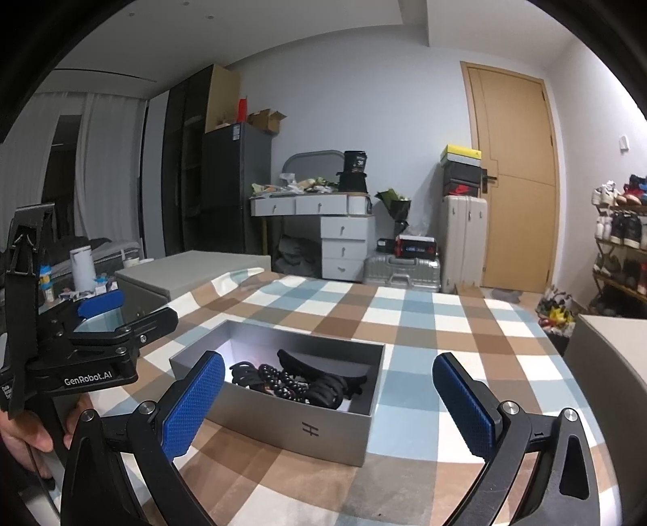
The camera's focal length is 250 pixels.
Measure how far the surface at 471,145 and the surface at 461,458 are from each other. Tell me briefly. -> About 225.1 centimeters, straight-line.
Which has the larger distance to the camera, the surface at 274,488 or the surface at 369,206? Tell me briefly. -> The surface at 369,206 is more distant.
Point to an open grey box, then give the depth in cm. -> 283,429, 16.3 centimeters
